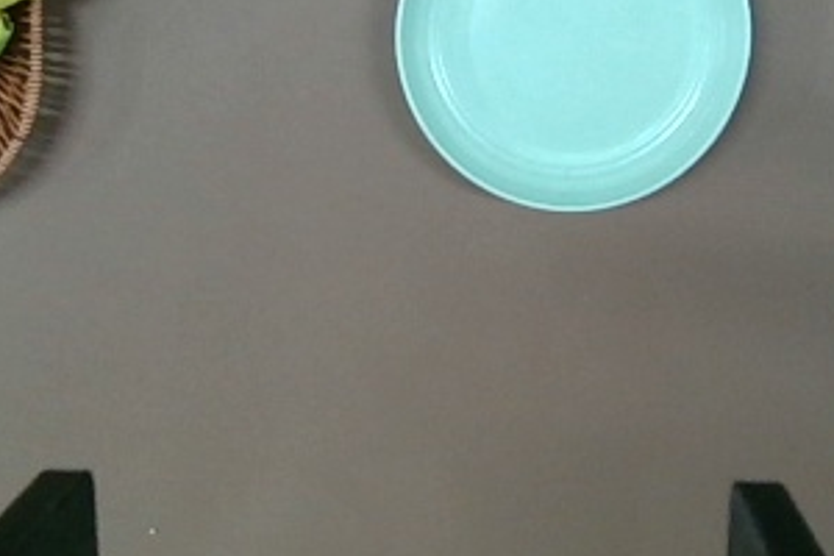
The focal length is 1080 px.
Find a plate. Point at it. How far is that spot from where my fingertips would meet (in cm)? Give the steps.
Where the fingertips would meet: at (413, 541), depth ≈ 16.4 cm
Plate: at (574, 34), depth ≈ 62.6 cm
Ahead = object depth − fingertip depth = 62.6 − 16.4 = 46.2 cm
Right of the fingertips ≈ 6.4 cm
Down from the fingertips ≈ -12.0 cm
Straight-line distance = √(ahead² + right² + down²) = √(46.2² + 6.4² + (-12.0)²) = 48.2 cm
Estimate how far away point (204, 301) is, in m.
0.671
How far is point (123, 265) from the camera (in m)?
0.669
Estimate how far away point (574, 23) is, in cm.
62.4
